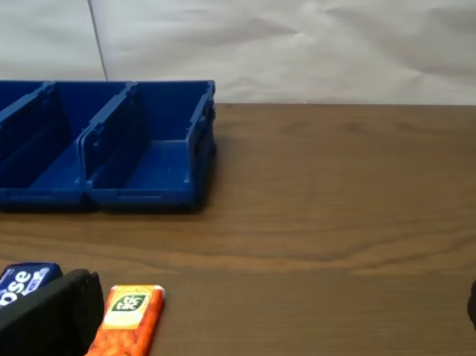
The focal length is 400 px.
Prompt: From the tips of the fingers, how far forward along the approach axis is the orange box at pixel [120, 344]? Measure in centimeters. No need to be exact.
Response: 9

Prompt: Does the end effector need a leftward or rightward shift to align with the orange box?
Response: left

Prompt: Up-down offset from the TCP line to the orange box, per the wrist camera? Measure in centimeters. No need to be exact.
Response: down by 15

